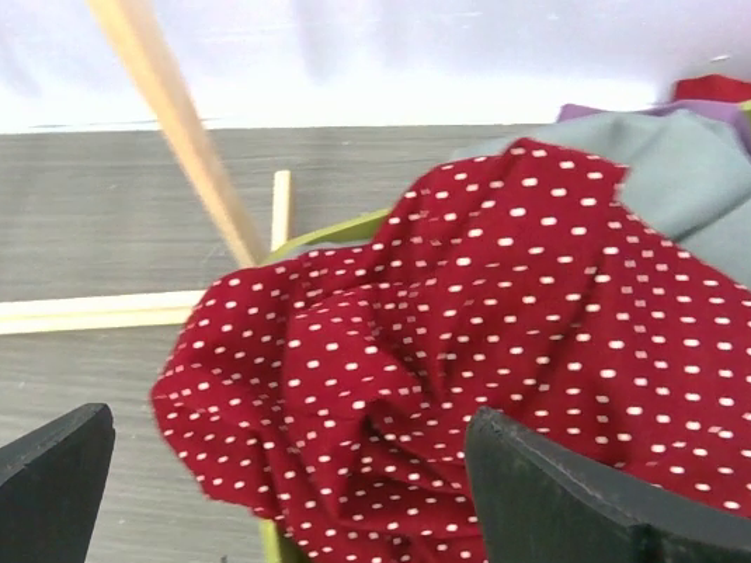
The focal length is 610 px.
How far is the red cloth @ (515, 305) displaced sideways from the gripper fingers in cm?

Right by 9.5 centimeters.

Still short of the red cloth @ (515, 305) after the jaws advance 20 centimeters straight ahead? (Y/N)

N.

